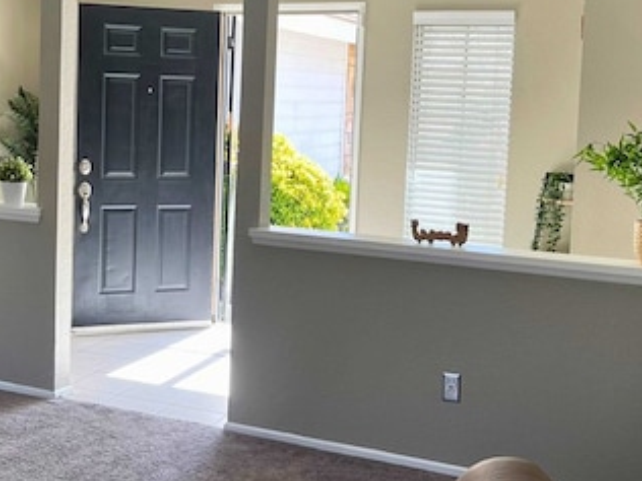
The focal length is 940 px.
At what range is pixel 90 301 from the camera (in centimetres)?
572

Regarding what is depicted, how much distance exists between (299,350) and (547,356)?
3.29ft

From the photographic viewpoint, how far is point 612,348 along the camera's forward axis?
3.62 m

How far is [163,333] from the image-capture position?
5904 mm

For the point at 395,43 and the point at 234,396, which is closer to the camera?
the point at 234,396

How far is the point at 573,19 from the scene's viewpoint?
538 centimetres

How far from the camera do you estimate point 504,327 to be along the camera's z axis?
148 inches

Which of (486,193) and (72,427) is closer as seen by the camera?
(72,427)

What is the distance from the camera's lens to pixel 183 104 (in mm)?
5843

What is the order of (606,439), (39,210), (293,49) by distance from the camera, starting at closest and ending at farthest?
(606,439)
(39,210)
(293,49)

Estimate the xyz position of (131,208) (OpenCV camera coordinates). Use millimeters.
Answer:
(-1187, -201, 5778)

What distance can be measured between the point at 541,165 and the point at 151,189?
2349mm

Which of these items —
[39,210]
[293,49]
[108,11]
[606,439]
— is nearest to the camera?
[606,439]

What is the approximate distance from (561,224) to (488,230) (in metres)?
0.73

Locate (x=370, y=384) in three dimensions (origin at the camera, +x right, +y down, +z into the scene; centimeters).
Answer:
(20, 59, 396)

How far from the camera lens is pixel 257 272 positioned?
13.3 feet

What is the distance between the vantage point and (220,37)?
5.87 meters

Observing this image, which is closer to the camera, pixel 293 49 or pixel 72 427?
pixel 72 427

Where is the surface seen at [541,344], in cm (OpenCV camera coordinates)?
(83, 39, 371)

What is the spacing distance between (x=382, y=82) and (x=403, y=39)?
0.94 feet

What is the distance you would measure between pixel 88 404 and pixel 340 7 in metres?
2.89

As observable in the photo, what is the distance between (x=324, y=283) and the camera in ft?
13.0

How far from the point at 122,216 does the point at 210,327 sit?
941 mm
